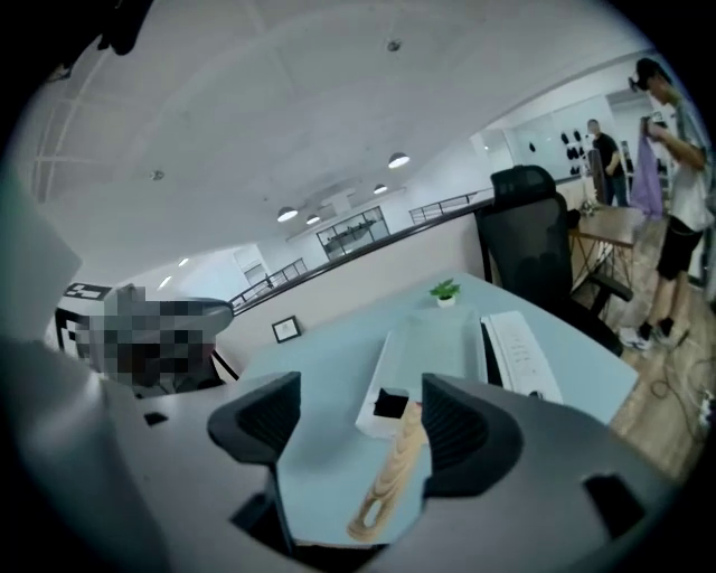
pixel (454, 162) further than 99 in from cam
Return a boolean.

true

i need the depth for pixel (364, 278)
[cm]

81.7

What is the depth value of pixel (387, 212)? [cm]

708.4

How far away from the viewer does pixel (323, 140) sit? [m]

3.020

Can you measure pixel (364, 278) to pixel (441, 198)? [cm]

540.8

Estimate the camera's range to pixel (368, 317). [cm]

74.9

